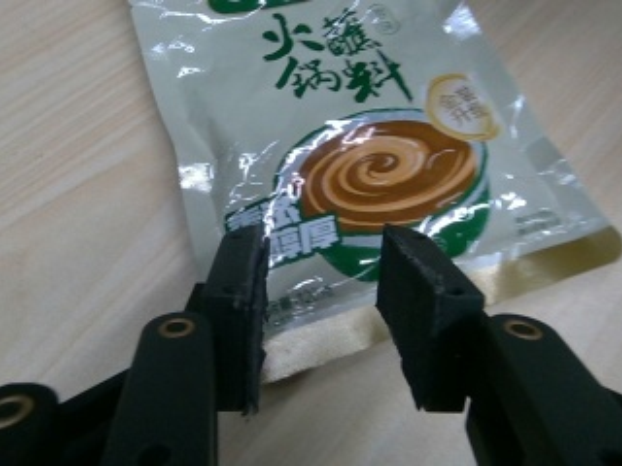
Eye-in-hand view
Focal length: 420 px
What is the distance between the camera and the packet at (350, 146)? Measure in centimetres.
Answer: 13.5 centimeters.
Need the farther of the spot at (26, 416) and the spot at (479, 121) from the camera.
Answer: The spot at (479, 121).
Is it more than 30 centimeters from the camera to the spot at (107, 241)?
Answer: No.
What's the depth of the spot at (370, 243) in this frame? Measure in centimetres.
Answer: 12.6 centimeters.
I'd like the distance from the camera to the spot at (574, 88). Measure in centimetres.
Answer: 17.5 centimeters.
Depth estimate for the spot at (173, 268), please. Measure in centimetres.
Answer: 13.2 centimeters.
